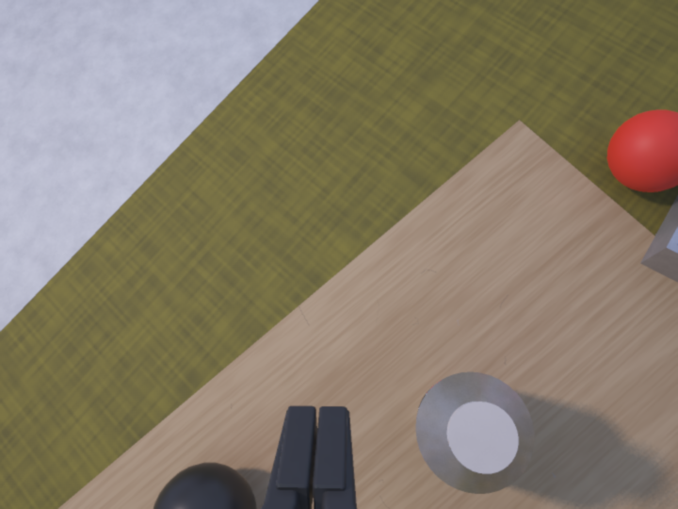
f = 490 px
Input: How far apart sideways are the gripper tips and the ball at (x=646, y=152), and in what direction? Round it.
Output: 20 centimetres to the right
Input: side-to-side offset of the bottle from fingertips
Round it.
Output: 6 centimetres to the right
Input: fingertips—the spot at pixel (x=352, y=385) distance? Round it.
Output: 23 centimetres
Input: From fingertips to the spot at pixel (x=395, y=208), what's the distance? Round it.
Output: 27 centimetres
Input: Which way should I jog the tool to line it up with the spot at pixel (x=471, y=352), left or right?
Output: right
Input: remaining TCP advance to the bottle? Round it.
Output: 6 centimetres
